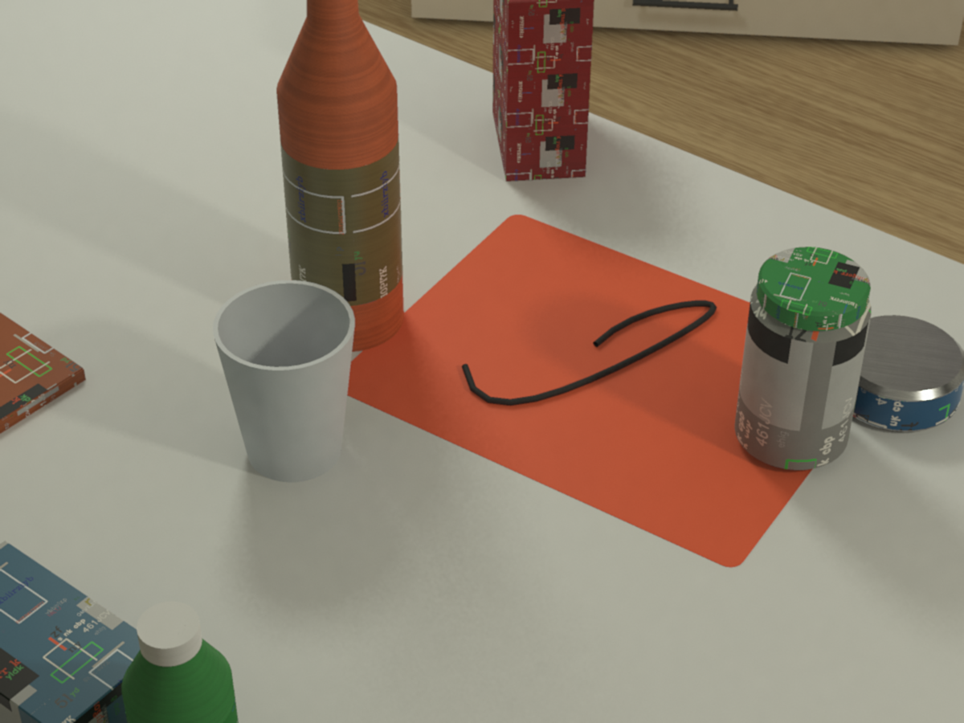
Operator: If you stretched a string from the spot at (711, 268) straight to the jar at (802, 357), how long would it be? Answer in mm. Roughly is fine. Return JSON.
Robot: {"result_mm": 236}
Operator: How far back from the lens is the cup at (288, 398)? Answer in mm. Roughly is fine. Return JSON.
Robot: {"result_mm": 1111}
Operator: Tell me the distance from the viewpoint to the can at (908, 375). Answer in mm. Roughly is fine. Return JSON.
Robot: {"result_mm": 1196}
Operator: How far away from the viewer does the jar at (802, 357) sit? Answer in mm. Roughly is fine. Return JSON.
Robot: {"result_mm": 1112}
